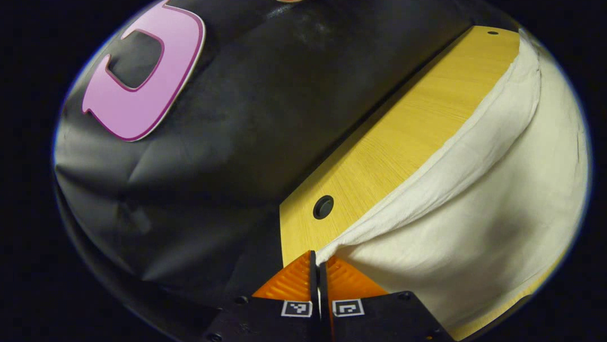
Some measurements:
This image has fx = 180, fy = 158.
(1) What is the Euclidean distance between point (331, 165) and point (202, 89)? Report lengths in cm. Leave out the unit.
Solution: 31.3
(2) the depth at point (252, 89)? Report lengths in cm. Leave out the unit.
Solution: 25.6
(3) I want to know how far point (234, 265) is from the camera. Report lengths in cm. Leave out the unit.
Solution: 43.0
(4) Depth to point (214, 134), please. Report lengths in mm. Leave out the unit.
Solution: 279
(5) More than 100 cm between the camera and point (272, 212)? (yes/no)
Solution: no
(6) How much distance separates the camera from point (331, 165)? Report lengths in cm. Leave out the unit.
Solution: 40.0
